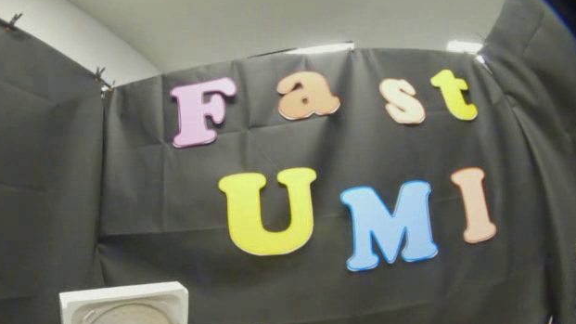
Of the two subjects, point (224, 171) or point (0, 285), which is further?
point (224, 171)

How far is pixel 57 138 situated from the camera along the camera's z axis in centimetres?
90.0

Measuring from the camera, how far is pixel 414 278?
3.059 feet

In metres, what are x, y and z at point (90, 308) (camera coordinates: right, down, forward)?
(-0.306, 0.270, 0.344)

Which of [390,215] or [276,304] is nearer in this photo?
[276,304]

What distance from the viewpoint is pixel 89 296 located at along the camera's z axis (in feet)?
1.137

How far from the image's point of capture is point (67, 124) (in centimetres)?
97.5

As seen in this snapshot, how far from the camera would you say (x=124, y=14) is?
2.348 meters

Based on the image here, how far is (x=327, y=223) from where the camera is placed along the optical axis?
1017mm

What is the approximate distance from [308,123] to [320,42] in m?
2.071

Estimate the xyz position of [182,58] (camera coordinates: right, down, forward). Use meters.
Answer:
(-1.084, -1.366, 3.045)

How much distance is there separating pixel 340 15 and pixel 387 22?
457mm

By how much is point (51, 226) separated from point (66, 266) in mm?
179

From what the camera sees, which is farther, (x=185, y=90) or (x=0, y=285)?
(x=185, y=90)

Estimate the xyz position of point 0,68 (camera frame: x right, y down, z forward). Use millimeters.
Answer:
(-961, -468, 649)

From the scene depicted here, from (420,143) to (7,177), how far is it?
59.02 inches

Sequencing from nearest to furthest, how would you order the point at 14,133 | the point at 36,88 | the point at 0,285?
the point at 0,285 → the point at 14,133 → the point at 36,88

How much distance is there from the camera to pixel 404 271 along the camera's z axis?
0.944m

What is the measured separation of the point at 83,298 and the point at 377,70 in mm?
1394

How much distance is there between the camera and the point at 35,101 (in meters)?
0.816

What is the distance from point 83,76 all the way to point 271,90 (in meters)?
0.921

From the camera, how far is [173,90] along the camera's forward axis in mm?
1288

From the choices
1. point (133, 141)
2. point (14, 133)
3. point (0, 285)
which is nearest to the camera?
point (0, 285)
